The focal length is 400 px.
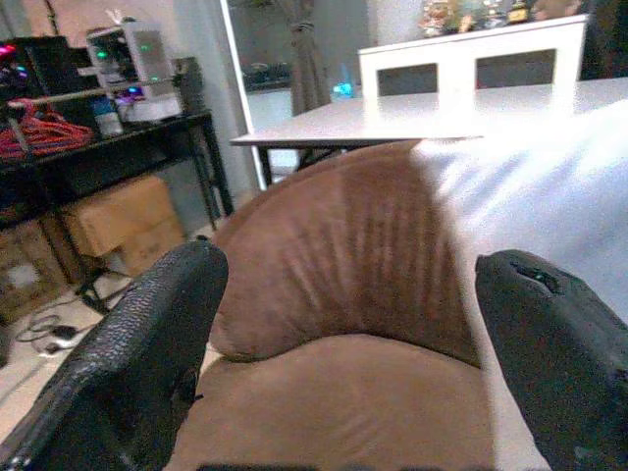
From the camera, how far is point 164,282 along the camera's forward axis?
0.072 metres

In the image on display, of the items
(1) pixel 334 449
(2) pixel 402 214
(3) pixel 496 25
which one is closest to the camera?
(1) pixel 334 449

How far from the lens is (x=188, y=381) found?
2.97 inches

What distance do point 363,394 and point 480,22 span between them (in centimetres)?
124.2

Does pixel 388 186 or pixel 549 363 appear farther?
pixel 388 186

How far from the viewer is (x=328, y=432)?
1.926ft

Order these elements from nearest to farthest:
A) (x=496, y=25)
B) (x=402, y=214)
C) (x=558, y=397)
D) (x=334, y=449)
(x=558, y=397) < (x=334, y=449) < (x=402, y=214) < (x=496, y=25)

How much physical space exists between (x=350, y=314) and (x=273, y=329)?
153 mm

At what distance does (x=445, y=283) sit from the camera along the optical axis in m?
0.668

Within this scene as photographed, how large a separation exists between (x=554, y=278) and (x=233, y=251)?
67.5cm

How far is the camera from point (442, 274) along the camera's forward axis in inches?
26.43

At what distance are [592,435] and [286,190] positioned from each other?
0.737 m

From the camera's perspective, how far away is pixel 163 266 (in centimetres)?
7.9

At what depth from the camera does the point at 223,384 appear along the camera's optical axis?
0.695 meters

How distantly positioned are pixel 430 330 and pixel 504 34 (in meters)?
0.921

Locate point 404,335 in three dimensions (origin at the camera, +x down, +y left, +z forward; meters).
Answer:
(0.189, -0.165, 0.750)

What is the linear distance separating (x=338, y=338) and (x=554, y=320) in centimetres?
74.5

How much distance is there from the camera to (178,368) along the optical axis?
0.071m

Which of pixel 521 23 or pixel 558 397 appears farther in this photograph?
pixel 521 23

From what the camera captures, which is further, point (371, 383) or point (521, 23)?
point (521, 23)

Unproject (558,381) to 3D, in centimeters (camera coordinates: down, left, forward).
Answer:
(2.5, -4.1, 6.7)

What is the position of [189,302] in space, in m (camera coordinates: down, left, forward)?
(0.013, 0.024, 0.074)

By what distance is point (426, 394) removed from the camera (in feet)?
2.077
